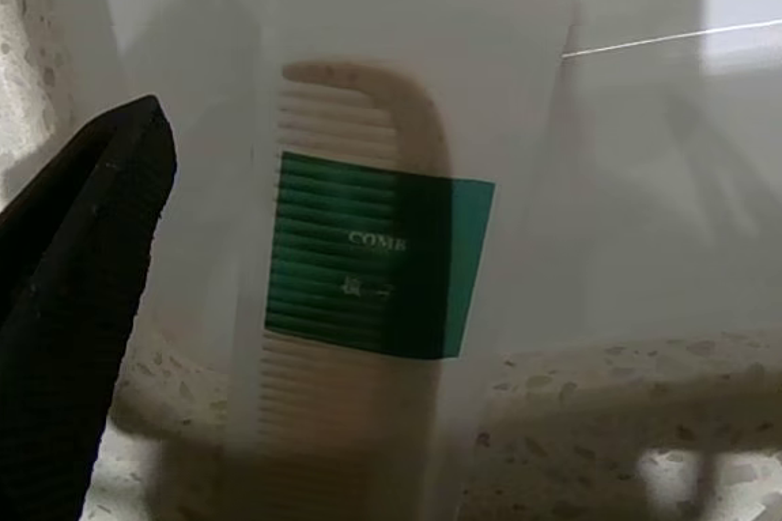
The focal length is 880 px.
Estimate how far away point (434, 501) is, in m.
0.139
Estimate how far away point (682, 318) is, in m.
0.148
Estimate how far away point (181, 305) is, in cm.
14.9
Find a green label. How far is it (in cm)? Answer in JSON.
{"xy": [376, 244], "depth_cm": 12.1}
